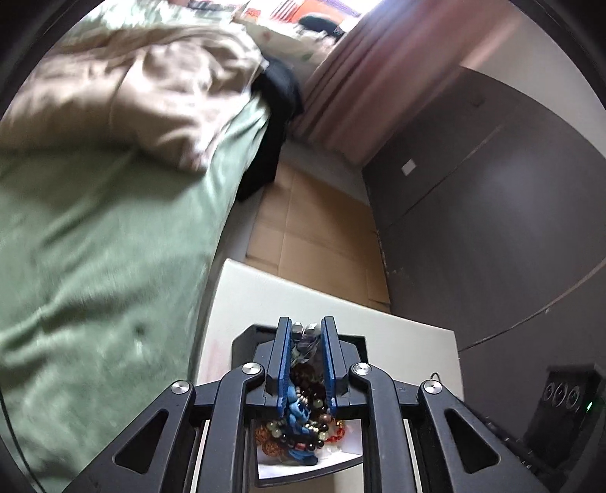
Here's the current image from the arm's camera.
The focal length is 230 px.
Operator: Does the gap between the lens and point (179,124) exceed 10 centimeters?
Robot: Yes
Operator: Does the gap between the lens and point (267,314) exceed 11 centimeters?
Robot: Yes
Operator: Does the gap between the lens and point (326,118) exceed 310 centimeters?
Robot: No
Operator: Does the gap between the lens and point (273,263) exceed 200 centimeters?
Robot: No
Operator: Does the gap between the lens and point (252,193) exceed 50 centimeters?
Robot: Yes
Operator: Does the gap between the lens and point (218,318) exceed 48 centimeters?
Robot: No
